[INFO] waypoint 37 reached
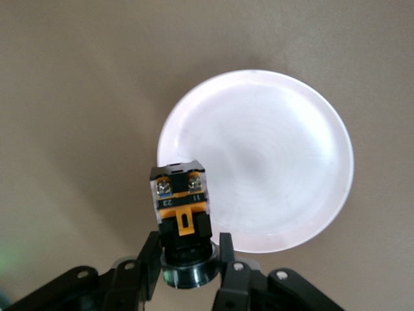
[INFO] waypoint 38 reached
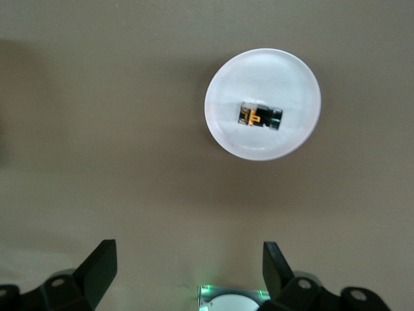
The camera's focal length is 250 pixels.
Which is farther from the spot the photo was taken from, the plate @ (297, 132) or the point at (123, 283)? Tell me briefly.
The point at (123, 283) is the more distant one.
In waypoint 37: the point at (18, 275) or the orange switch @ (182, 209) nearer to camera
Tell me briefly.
The orange switch @ (182, 209), I think.
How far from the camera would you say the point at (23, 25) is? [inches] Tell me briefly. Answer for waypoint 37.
Around 10.6 in.
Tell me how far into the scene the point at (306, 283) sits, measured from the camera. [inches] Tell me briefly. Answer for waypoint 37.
It's roughly 4.1 in from the lens.
